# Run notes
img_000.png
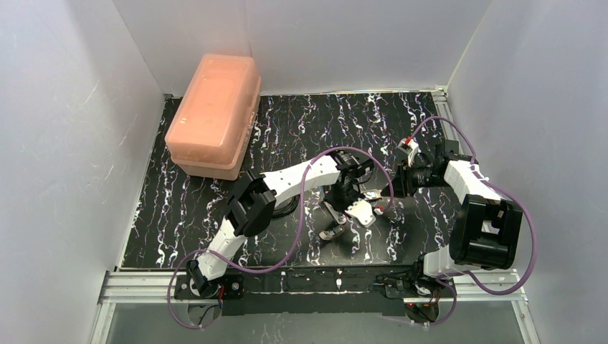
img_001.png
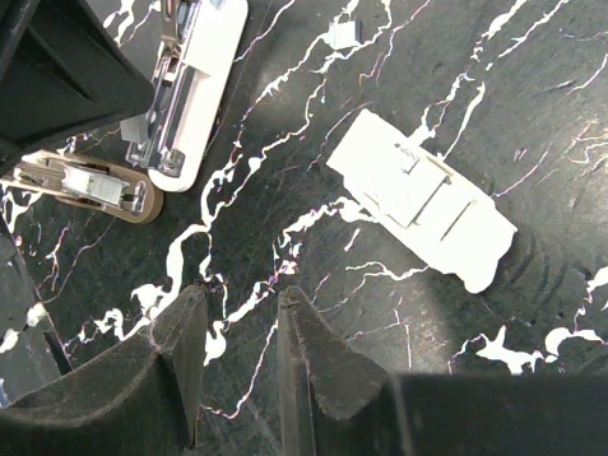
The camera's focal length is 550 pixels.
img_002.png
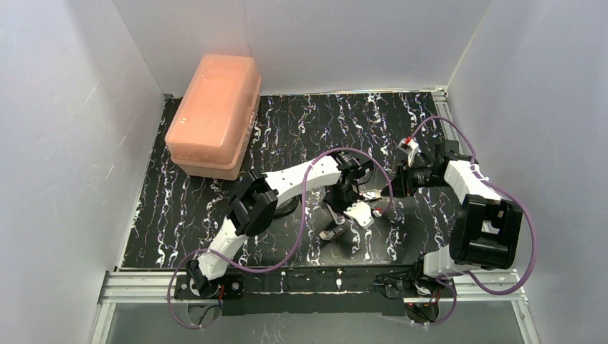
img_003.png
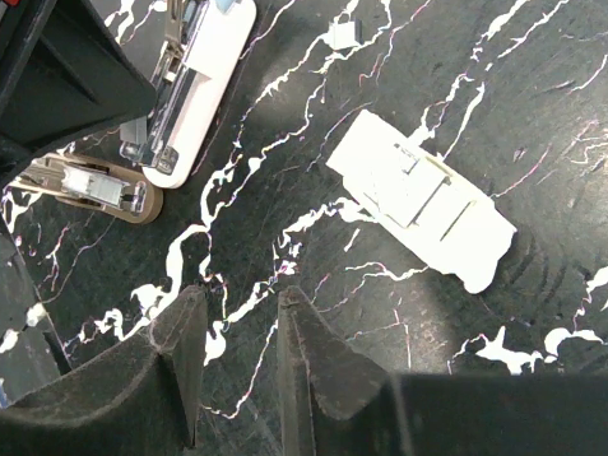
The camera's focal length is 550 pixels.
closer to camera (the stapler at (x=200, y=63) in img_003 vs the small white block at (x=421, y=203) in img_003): the small white block
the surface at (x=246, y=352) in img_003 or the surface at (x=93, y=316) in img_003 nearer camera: the surface at (x=246, y=352) in img_003
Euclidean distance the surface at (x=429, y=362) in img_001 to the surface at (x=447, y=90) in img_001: 4.2 inches
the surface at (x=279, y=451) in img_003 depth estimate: 9.9 inches
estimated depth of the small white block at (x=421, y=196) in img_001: 8.6 inches
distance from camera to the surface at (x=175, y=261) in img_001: 11.4 inches
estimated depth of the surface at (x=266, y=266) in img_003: 10.3 inches
